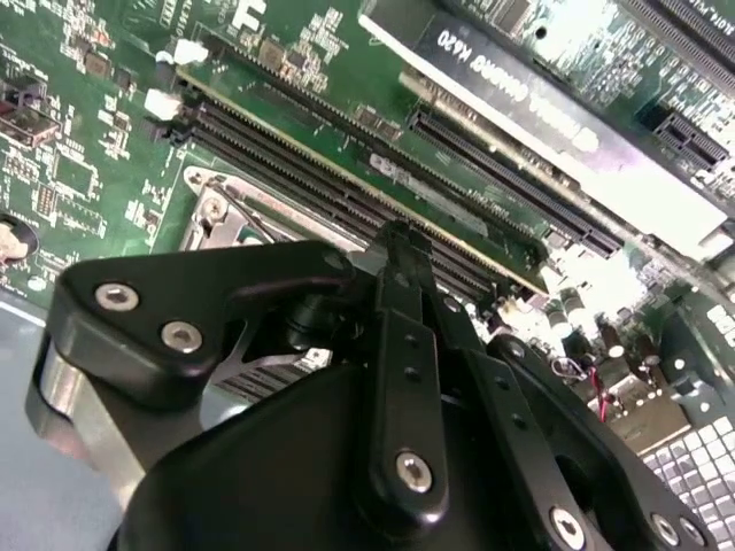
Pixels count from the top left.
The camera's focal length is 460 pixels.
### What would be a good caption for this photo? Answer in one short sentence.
A black robotic gripper reaches over the inside of a computer.

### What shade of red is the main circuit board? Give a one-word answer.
Green

### In this picture, how far from the camera is the spot at pixel 482,36? (in centimetres) Answer in a sentence.
Its depth is about 7.9 centimeters.

### camera to the graphics card near 550,102 distance pls
(in centimetres) Tell me briefly.
About 8.3 centimeters from the camera.

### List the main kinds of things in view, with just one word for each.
Motherboard, gripper, card, slots, screws

### Looking at this photo, what's the depth of the spot at pixel 156,194? (in centimetres) Tell me briefly.
Depth: 18.6 centimeters.

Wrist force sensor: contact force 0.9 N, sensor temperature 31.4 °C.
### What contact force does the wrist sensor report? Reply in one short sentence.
The wrist sensor reports a contact force of 0.9 N.

